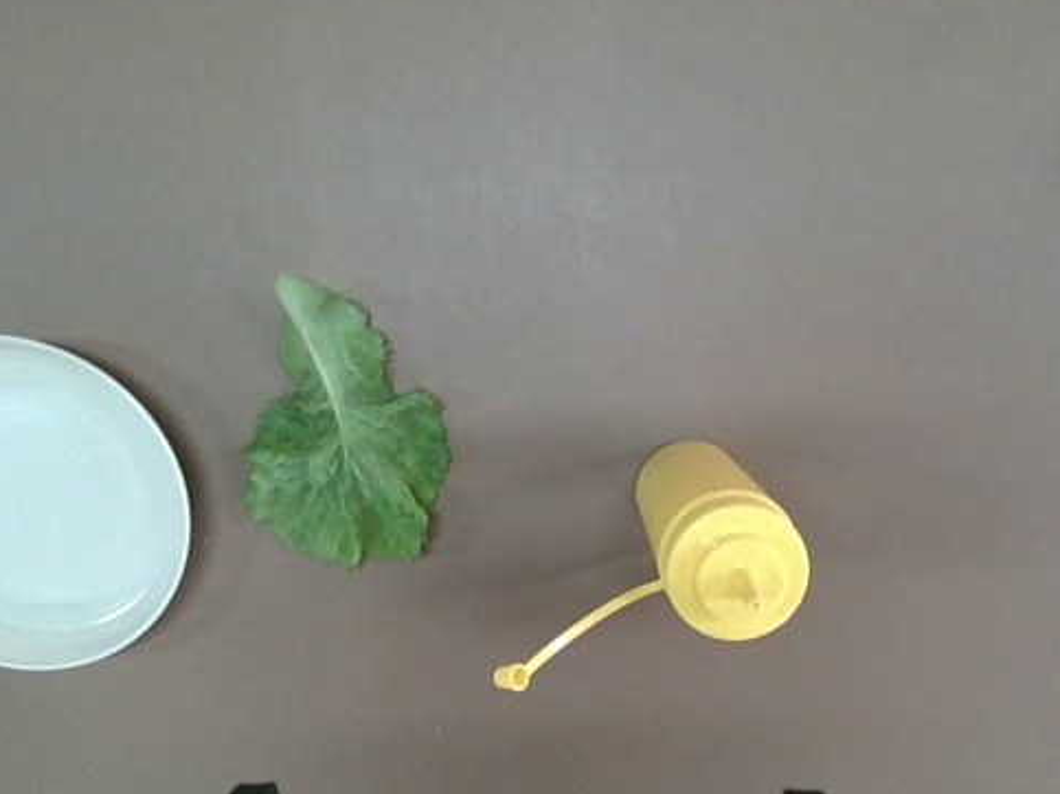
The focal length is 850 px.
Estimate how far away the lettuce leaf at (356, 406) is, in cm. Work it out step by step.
Physical size: about 14.2 cm
Edges: (330, 559), (371, 323)
Size in pixels = sqrt((371 - 330)^2 + (559 - 323)^2) = 240 px
Depth = focal length * physical size / size in pixels = 850 * 14.2 / 240 = 50.3 cm
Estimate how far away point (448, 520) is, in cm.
52.4
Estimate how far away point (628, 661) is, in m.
0.548
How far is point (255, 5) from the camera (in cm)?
45.4
